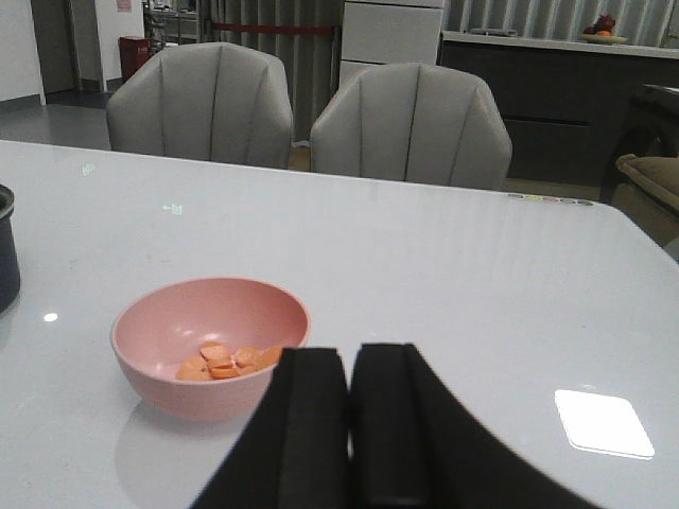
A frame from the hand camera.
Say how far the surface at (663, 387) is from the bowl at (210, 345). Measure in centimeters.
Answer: Just about 37.4 centimeters.
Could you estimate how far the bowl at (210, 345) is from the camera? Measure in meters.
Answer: It's roughly 0.422 meters from the lens.
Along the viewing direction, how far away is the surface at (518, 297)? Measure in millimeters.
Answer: Somewhere near 560 millimeters.
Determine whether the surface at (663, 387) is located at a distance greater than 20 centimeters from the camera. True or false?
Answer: true
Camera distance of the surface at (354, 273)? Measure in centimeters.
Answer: The camera is 58.5 centimeters from the surface at (354, 273).
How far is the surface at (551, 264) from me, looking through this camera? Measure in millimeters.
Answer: 642 millimeters.
